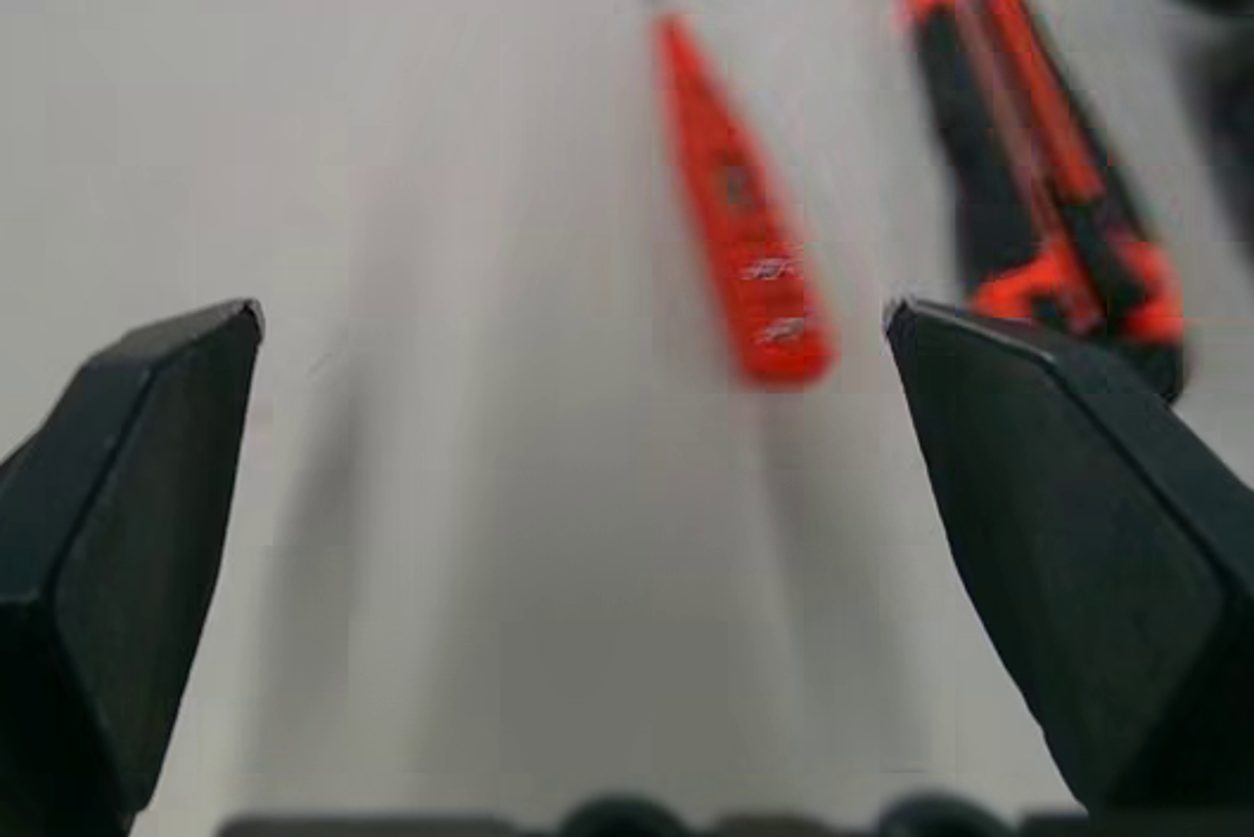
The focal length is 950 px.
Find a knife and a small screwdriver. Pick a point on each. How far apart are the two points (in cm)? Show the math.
Knife: at (1046, 174), depth ≈ 19.7 cm
Small screwdriver: at (738, 219), depth ≈ 18.8 cm
Offset across the image ≈ 6.9 cm
Depth offset = 19.7 - 18.8 = 0.9 cm
Total distance = √(offset across the image² + depth offset²) = √(6.9² + 0.9²) = 7.0 cm
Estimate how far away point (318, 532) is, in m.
0.151
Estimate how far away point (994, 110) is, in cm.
21.0
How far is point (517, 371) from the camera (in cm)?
17.1
